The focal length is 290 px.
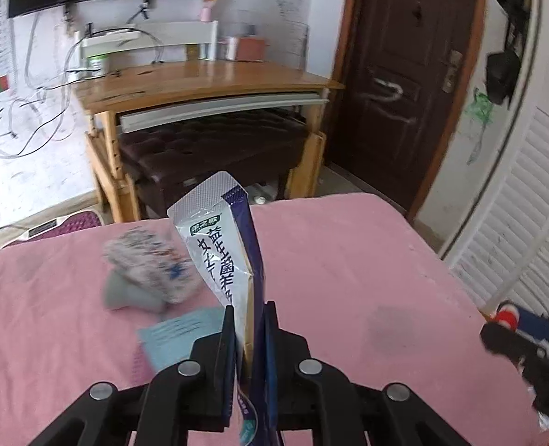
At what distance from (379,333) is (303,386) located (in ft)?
0.567

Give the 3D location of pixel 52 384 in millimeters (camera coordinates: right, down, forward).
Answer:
(-154, 111, 128)

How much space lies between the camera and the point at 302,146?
1.424 metres

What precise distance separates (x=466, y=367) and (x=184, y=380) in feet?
0.842

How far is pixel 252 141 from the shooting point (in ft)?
3.782

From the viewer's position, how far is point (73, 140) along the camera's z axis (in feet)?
3.650

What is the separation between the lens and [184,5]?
1.115 m

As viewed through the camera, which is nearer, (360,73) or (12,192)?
(12,192)

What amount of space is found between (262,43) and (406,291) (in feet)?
5.185

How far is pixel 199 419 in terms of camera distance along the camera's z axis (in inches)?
2.33

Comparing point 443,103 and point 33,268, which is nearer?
point 33,268

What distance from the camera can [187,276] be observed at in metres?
0.213

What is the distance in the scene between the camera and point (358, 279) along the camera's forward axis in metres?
0.262

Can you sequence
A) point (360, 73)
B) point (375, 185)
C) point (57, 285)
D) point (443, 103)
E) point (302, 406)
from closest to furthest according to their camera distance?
1. point (302, 406)
2. point (57, 285)
3. point (443, 103)
4. point (360, 73)
5. point (375, 185)

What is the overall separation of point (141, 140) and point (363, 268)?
1.052 meters

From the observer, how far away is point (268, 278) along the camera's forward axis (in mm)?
246

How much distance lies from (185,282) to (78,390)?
0.119 meters

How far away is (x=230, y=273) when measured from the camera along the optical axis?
0.113 metres

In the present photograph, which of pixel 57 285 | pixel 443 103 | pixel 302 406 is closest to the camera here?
pixel 302 406

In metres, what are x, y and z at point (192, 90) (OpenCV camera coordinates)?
(-0.257, -0.434, 0.823)

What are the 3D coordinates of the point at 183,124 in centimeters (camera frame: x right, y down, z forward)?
(-40.6, -46.1, 120.0)

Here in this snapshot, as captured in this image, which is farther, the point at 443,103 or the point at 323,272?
the point at 443,103

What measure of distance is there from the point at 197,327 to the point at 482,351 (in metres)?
0.274
